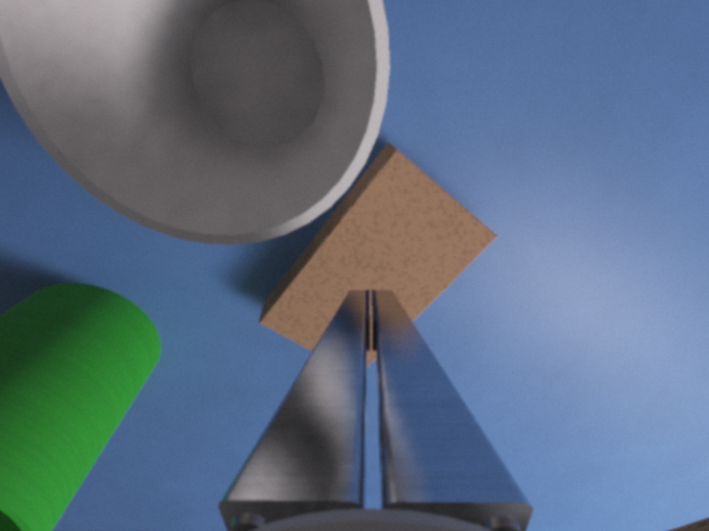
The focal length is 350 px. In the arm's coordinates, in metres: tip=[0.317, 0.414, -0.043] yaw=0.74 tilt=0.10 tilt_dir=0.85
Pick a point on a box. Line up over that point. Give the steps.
Box: pixel (378, 251)
Going straight down, the gripper lands at: (361, 258)
Gap right in the picture ≈ 0.008 m
Gap up in the picture ≈ 0.003 m
Picture right, in the arm's axes = (cos(yaw), sin(yaw)) = (cos(0.74), sin(0.74)) = (0.738, 0.674)
Picture up, in the arm's axes = (-sin(yaw), cos(yaw)) = (-0.674, 0.738)
Move = gap right × picture right + gap up × picture up = 0.008 × (0.738, 0.674) + 0.003 × (-0.674, 0.738) = (0.004, 0.008) m
Target = tip + move = (0.317, 0.414) + (0.004, 0.008) = (0.321, 0.422) m
Length of the move = √(0.004² + 0.008²) = 0.009 m
Already lined up (within 0.02 m)? 0.009 < 0.02, so yes
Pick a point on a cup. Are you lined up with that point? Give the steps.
Cup: pixel (193, 73)
Going straight down, the gripper lands at: (361, 258)
Gap right in the picture ≈ -0.067 m
Gap up in the picture ≈ 0.081 m
Picture right, in the arm's axes = (cos(yaw), sin(yaw)) = (cos(0.74), sin(0.74)) = (0.738, 0.674)
Picture up, in the arm's axes = (-sin(yaw), cos(yaw)) = (-0.674, 0.738)
Move = gap right × picture right + gap up × picture up = -0.067 × (0.738, 0.674) + 0.081 × (-0.674, 0.738) = (-0.104, 0.015) m
Target = tip + move = (0.317, 0.414) + (-0.104, 0.015) = (0.213, 0.429) m
Length of the move = √((-0.104)² + 0.015²) = 0.105 m
Lined up (within 0.02 m)? 0.105 ≥ 0.02, so no
